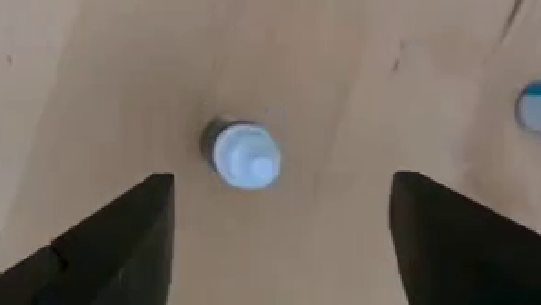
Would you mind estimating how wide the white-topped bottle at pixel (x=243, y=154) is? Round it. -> 1 inch.
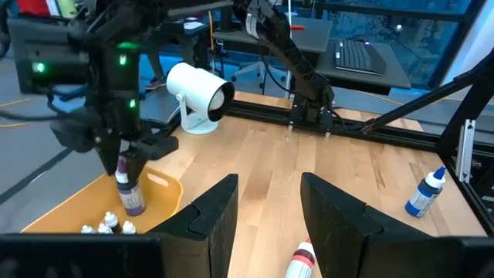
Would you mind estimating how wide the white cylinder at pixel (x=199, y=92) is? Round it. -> 7 inches.
